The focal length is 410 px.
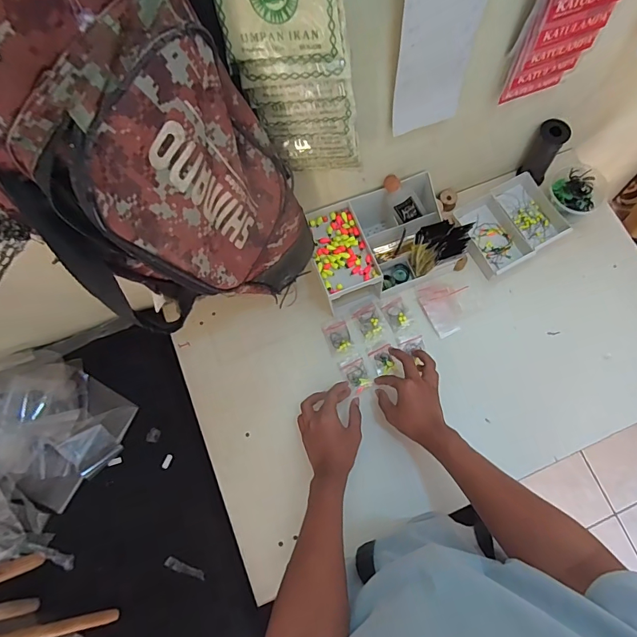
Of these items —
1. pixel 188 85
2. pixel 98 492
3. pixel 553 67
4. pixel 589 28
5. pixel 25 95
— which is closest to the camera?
pixel 25 95

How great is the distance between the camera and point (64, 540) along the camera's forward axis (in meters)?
0.63

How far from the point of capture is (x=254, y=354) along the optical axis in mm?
709

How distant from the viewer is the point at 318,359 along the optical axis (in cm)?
69.3

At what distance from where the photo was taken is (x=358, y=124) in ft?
1.72

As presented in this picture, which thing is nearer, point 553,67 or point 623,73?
point 553,67

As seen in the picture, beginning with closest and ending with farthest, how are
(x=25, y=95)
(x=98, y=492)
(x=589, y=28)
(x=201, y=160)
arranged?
(x=25, y=95), (x=201, y=160), (x=589, y=28), (x=98, y=492)

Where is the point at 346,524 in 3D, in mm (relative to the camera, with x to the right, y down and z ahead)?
(41, 279, 540)

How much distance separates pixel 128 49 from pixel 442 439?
48.0 centimetres

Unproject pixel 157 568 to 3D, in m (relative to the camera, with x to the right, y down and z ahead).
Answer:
(-0.222, 0.355, 0.600)

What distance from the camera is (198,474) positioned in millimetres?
646

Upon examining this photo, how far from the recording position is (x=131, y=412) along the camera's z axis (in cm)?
67.7

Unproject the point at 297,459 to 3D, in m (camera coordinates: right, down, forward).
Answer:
(-0.028, 0.224, 0.651)

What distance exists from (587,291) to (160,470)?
753 mm

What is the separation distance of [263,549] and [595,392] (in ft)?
1.89

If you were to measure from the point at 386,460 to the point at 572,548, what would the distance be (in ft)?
1.01

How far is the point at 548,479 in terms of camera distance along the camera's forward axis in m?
1.13

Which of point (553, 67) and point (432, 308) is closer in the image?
point (553, 67)

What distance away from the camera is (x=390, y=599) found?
35.2cm

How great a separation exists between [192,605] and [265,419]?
26.8 cm

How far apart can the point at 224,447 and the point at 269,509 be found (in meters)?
0.12

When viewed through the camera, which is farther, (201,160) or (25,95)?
(201,160)

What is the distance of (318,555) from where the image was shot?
43.2 cm
